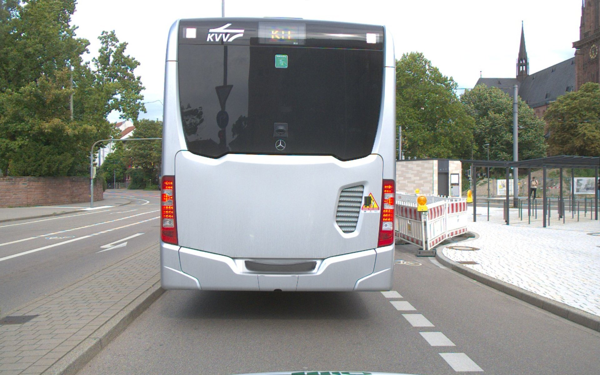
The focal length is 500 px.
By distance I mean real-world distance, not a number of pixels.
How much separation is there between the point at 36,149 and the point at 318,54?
42.4m

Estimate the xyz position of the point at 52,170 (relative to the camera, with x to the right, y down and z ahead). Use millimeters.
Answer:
(-20762, -1115, 41416)

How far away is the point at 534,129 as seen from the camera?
77.4 meters

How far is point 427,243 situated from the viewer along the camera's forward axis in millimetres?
13467

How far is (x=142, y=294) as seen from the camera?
21.0ft

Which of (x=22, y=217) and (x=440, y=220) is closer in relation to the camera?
(x=440, y=220)

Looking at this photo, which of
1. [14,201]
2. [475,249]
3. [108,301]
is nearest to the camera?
[108,301]

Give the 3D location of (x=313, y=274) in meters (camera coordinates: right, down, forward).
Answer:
(0.09, 0.87, 5.12)

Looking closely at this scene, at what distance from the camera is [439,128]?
245 ft

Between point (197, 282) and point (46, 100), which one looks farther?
point (46, 100)

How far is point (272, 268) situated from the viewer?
5191mm

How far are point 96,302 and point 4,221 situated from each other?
23.6 meters

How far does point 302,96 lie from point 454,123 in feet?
250

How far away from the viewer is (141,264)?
8868 millimetres

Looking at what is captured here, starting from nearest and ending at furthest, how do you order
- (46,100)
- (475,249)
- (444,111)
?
(475,249), (46,100), (444,111)

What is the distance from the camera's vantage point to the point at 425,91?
7655 cm

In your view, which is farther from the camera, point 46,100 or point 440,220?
point 46,100

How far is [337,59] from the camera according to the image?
203 inches

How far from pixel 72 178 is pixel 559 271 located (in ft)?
148

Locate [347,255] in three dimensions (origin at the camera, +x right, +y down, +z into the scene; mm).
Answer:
(436, 698, 5189)

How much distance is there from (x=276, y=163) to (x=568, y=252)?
921 cm

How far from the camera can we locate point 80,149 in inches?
1751

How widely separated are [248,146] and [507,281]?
4877 mm
